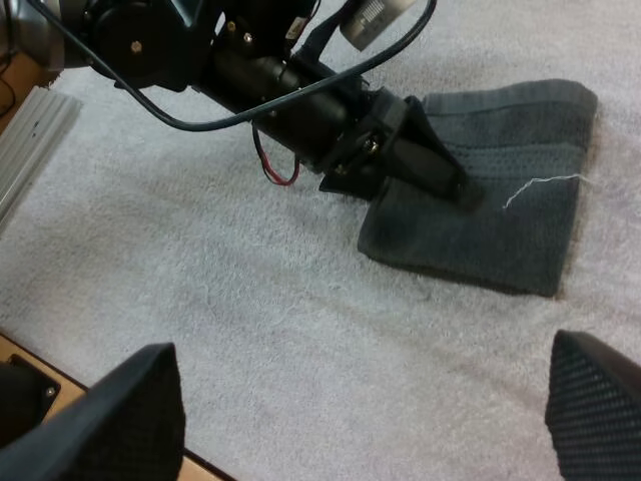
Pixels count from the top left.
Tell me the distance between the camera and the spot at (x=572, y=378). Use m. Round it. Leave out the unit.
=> 0.10
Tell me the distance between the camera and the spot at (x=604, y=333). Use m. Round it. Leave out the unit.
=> 0.39
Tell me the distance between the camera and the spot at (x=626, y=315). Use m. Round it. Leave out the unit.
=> 0.39
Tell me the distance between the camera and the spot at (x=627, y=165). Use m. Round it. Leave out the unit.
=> 0.43
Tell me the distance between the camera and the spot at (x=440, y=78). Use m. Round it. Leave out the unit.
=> 0.53
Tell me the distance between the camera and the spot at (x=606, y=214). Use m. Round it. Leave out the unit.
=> 0.42
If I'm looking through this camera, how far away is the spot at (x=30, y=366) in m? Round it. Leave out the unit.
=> 0.57
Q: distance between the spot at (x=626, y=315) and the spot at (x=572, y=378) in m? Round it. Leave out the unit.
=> 0.33
